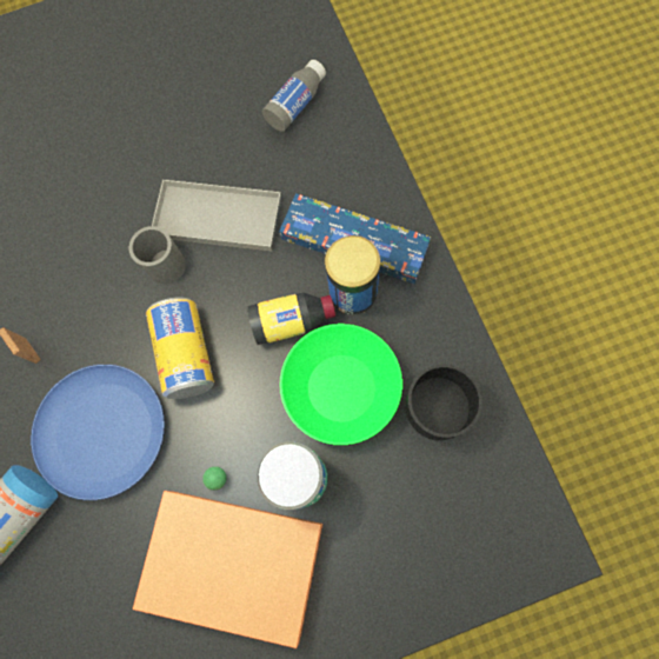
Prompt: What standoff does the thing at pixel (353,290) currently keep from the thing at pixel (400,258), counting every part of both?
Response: Approx. 0.008 m

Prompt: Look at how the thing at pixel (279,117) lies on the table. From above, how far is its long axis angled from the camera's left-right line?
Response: Approx. 54 deg

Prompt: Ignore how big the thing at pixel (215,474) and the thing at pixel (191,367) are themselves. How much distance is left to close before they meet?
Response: Approx. 0.099 m

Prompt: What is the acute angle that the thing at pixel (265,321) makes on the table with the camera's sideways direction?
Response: Approx. 14 deg

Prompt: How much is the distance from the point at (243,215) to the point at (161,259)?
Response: Approx. 0.149 m

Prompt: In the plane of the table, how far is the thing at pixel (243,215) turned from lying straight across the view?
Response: Approx. 8 deg

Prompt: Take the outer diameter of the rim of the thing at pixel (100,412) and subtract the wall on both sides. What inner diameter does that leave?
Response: Approx. 0.171 m

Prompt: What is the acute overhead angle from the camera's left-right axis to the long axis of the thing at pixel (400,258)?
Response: Approx. 21 deg

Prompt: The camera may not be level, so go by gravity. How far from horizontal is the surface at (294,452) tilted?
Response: Approx. 1 deg

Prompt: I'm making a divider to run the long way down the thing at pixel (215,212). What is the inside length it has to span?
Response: Approx. 0.173 m

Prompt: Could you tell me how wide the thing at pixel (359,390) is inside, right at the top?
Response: Approx. 0.150 m

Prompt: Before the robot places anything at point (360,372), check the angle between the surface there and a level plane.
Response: Approx. 0 deg

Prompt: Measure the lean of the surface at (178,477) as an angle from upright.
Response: Approx. 90 deg

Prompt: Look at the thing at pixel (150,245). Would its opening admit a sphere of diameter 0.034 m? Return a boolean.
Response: True

